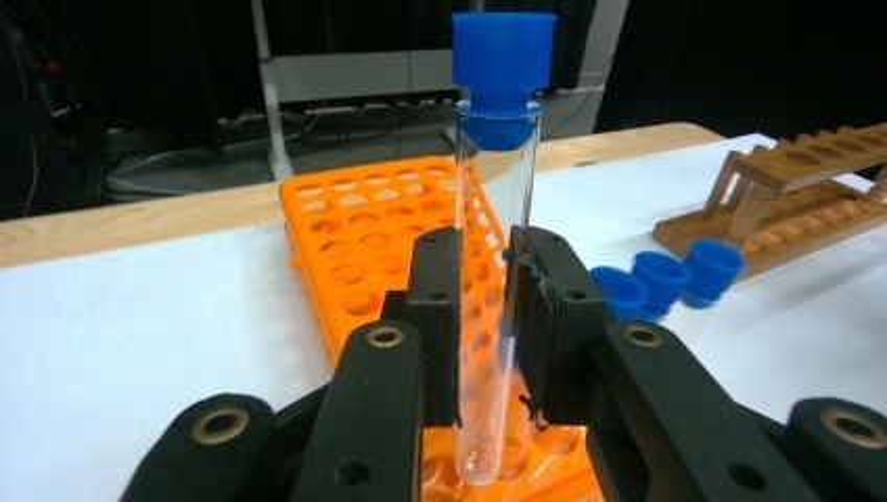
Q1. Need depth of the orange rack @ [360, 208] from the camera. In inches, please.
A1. ~11.0 inches

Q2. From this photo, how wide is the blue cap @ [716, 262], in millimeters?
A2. ~15 millimeters

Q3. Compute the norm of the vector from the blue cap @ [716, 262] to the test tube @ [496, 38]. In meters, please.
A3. ~0.119 meters

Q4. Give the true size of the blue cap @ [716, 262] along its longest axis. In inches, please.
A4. ~0.9 inches

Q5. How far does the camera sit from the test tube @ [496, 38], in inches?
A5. ~2.3 inches

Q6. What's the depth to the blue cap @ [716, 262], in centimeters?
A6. ~14.2 centimeters

